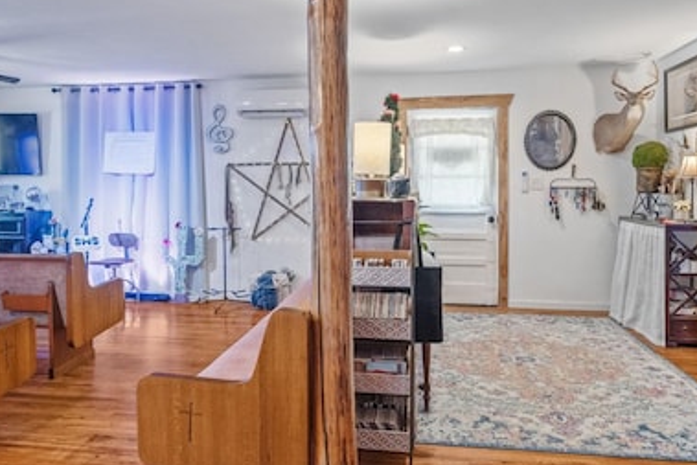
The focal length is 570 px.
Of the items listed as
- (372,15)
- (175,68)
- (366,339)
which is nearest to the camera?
(366,339)

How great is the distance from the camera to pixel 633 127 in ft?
17.0

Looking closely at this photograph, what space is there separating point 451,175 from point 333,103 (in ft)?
14.2

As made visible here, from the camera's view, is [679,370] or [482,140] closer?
[679,370]

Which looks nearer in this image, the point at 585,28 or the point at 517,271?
the point at 585,28

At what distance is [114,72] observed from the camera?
5568mm

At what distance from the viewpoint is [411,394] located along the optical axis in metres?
2.51

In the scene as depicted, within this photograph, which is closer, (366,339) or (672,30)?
(366,339)

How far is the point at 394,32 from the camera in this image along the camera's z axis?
13.6 ft

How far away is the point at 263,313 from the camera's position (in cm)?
554

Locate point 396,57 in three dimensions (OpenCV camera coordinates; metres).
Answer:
(0.42, -1.57, 5.01)

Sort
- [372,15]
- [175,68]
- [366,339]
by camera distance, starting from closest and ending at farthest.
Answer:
[366,339]
[372,15]
[175,68]

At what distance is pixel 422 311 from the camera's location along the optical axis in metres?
2.90

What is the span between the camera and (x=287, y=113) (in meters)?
5.89

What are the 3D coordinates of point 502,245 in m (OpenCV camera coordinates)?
(1.53, 0.11, 5.74)

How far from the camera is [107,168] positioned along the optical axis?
242 inches

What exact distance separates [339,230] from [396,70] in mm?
4065

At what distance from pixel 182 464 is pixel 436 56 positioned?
3.92 metres

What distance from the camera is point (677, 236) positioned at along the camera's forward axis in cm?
438

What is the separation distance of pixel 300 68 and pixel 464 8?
93.6 inches

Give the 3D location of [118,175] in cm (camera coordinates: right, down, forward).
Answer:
(-254, -64, 619)

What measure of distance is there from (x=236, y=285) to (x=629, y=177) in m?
4.13

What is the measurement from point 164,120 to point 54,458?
413 cm
